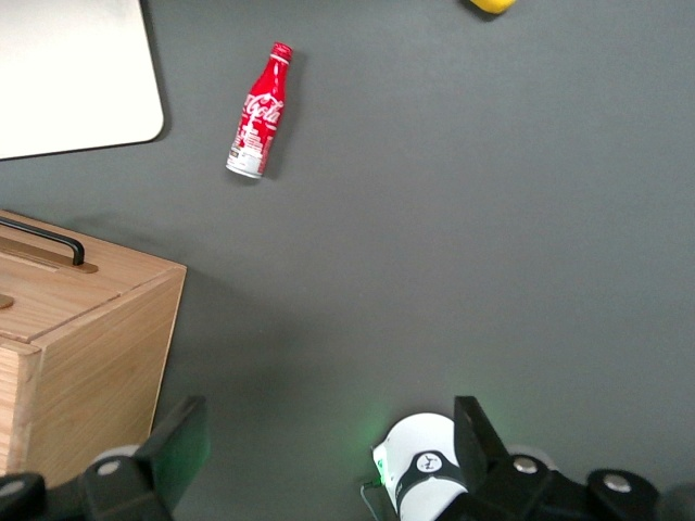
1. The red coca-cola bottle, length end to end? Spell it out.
One hundred eighty-seven millimetres.
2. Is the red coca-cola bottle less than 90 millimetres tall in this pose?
Yes.
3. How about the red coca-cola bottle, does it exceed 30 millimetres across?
Yes.
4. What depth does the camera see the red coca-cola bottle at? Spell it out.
Five hundred seventy-five millimetres.
